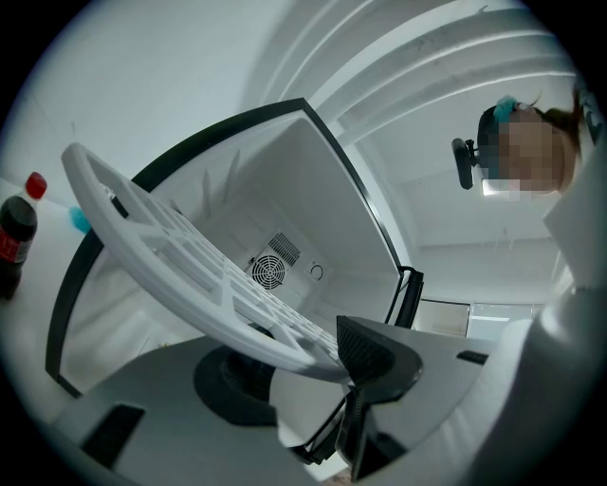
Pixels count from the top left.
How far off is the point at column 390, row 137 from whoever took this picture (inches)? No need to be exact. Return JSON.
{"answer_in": 50}
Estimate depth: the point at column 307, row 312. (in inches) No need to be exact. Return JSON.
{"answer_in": 15}
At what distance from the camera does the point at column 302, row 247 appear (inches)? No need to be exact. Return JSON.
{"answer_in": 15}
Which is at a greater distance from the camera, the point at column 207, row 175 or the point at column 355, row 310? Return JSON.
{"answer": "point at column 355, row 310"}
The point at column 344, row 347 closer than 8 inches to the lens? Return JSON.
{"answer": true}
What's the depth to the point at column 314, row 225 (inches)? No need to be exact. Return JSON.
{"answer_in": 13}
